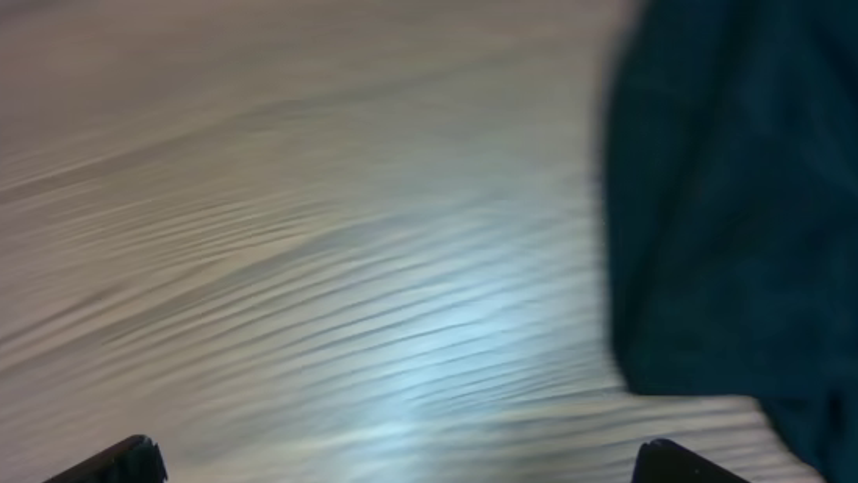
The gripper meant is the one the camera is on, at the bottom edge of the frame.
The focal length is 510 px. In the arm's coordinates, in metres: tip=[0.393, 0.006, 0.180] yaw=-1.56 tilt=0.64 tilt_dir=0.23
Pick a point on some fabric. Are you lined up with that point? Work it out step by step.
Fabric: pixel (754, 147)
Spot straight below the gripper: (452, 411)
Gap right in the picture ~ 0.156 m
Gap up in the picture ~ 0.133 m
Picture right, in the arm's axes = (cos(yaw), sin(yaw)) = (cos(-1.56), sin(-1.56)) = (0.011, -1.000)
Picture up, in the arm's axes = (-sin(yaw), cos(yaw)) = (1.000, 0.011)
Move = gap right * picture right + gap up * picture up = 0.156 * (0.011, -1.000) + 0.133 * (1.000, 0.011) = (0.135, -0.155) m
Target = tip + move = (0.393, 0.006) + (0.135, -0.155) = (0.528, -0.149) m
Distance to move = sqrt(0.135**2 + (-0.155)**2) = 0.206 m
Lined up (within 0.02 m)? 0.206 >= 0.02, so no
